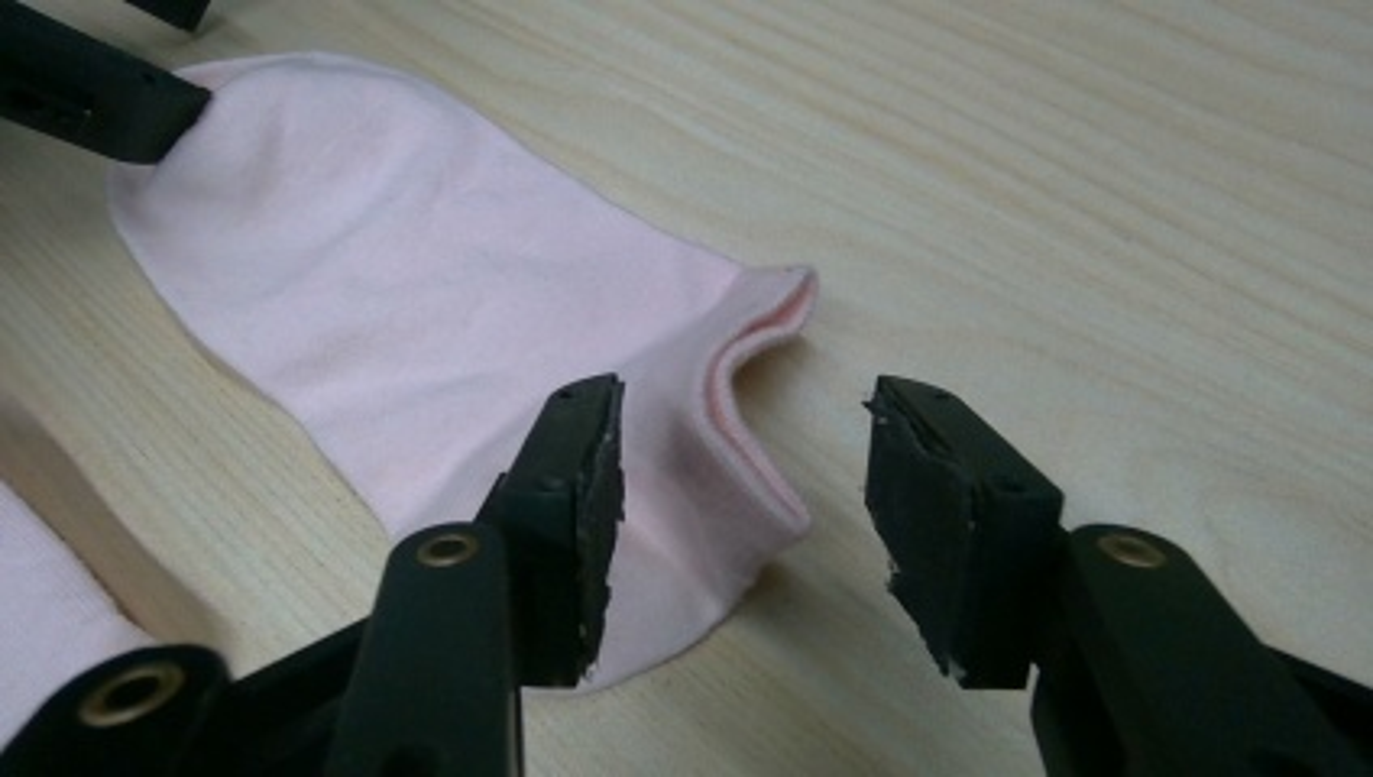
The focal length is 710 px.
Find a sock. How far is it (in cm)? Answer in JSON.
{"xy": [396, 270], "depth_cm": 15.1}
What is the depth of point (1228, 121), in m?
0.152
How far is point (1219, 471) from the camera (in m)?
0.126
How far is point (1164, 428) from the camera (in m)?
0.130
